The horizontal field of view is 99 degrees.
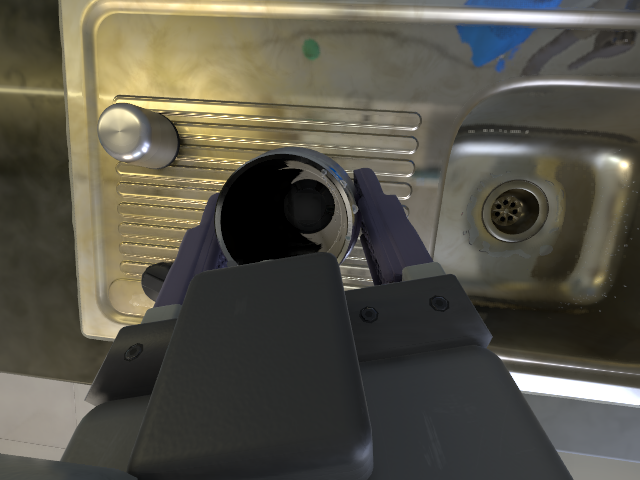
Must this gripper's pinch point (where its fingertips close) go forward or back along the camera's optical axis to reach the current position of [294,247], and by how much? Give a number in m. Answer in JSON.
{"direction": "forward", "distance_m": 0.058}

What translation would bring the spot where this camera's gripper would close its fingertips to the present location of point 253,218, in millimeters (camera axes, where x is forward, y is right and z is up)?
(18, -28, -8)

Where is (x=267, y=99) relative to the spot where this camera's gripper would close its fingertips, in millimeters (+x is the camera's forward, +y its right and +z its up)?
(174, -49, 148)

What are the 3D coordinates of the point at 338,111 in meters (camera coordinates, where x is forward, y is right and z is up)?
(0.323, 0.022, 0.152)

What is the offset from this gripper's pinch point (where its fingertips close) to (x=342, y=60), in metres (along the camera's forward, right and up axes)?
(0.160, 0.040, 0.186)

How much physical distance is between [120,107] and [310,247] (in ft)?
0.859

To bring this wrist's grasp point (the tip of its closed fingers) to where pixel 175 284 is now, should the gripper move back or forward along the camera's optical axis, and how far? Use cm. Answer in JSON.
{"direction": "back", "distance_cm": 5.7}

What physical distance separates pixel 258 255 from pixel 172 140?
0.927 feet

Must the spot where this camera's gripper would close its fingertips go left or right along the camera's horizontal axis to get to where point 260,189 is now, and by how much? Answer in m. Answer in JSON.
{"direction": "left", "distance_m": 0.024}

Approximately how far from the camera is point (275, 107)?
12.93 inches

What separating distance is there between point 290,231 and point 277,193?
4.3 centimetres

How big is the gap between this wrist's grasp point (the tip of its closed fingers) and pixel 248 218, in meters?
0.030

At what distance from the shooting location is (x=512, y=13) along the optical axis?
0.949 feet

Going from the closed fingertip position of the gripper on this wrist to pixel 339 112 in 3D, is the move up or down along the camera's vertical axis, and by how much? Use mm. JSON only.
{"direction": "up", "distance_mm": 129}

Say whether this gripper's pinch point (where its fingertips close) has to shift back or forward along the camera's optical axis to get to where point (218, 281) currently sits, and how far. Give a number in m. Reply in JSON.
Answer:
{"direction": "back", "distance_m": 0.102}

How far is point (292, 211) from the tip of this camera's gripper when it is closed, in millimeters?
150

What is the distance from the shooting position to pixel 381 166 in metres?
0.329

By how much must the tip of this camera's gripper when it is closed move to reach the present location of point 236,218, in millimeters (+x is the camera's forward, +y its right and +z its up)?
(-38, -22, -13)

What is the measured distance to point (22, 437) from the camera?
60.85 inches

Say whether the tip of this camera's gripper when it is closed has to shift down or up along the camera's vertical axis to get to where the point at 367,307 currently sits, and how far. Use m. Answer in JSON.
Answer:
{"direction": "down", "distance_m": 0.039}
